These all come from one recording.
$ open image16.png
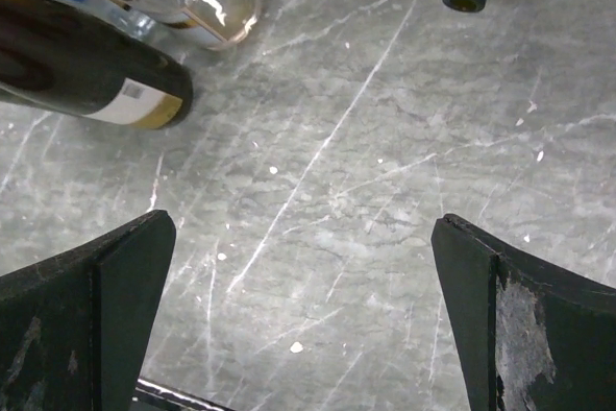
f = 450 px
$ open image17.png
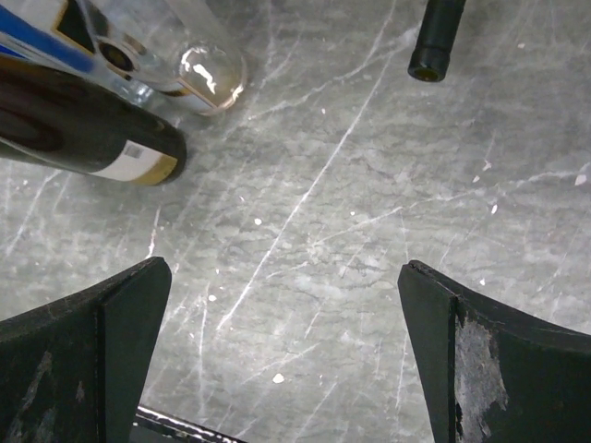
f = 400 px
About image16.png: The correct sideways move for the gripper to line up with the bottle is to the left.
